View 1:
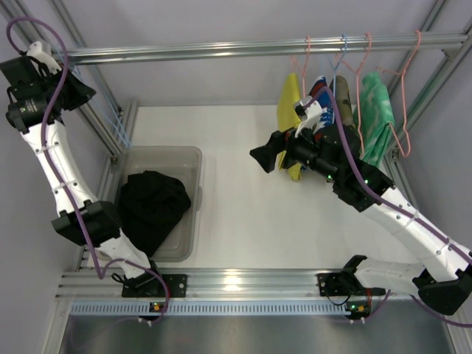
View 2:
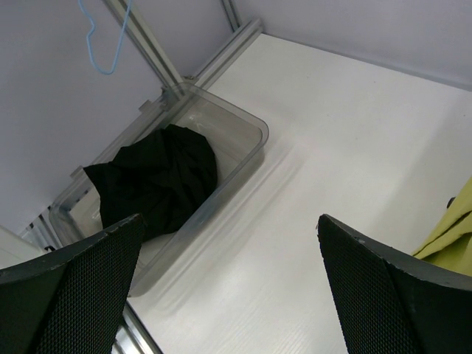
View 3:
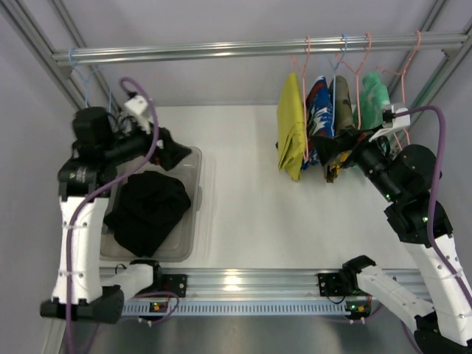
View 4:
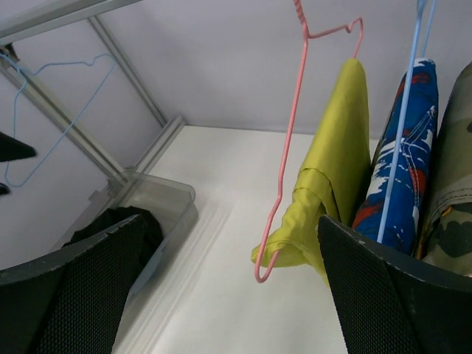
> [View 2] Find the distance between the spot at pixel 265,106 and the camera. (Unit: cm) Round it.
67 cm
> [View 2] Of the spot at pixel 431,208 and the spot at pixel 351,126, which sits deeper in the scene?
The spot at pixel 351,126
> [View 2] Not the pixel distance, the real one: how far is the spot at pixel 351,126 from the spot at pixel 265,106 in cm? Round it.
20 cm
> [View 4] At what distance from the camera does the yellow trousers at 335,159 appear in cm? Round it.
32 cm
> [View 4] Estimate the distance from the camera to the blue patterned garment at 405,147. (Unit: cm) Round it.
28 cm
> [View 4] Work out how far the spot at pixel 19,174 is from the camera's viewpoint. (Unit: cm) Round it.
70 cm
